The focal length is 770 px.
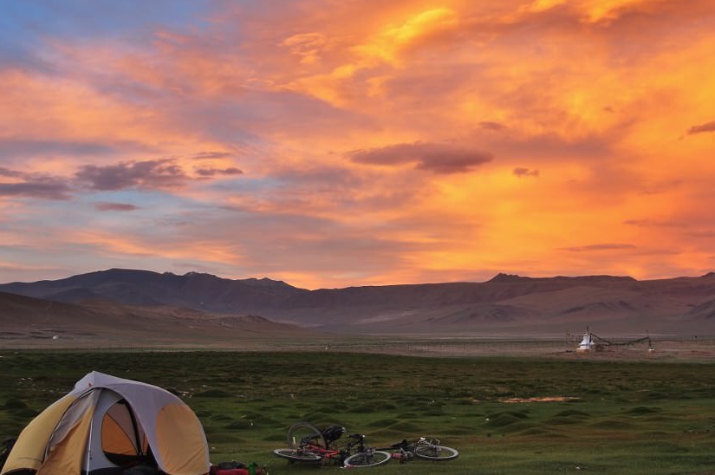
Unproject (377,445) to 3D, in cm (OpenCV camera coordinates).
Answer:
(62, 648, 2395)

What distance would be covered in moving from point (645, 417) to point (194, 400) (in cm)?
2360

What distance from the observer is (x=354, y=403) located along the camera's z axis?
132 feet

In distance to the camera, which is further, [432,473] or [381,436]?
[381,436]

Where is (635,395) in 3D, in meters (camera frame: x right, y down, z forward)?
(15.57, 8.87, 43.02)

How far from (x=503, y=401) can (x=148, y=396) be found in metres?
26.9

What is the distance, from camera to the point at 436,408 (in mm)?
36752

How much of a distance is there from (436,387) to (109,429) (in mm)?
35621

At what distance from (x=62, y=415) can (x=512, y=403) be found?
1065 inches

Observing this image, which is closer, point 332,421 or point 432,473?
point 432,473

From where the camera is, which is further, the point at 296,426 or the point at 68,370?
the point at 68,370

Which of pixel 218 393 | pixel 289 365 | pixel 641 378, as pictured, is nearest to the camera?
pixel 218 393

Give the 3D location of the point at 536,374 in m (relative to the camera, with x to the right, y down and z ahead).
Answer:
(15.19, 11.64, 65.41)

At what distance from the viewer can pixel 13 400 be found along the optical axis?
37797mm

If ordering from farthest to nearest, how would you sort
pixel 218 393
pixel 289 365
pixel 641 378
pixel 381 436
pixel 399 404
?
pixel 289 365
pixel 641 378
pixel 218 393
pixel 399 404
pixel 381 436

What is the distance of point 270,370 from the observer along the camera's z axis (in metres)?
71.7

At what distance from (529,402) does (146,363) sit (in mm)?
48048

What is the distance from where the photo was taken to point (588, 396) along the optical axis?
43959 millimetres

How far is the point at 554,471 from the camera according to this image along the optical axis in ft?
56.8

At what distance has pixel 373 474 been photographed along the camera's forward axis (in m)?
17.6

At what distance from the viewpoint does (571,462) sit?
18.5 meters

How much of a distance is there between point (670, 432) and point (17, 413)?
2622 centimetres

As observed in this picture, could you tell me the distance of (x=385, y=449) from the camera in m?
19.6
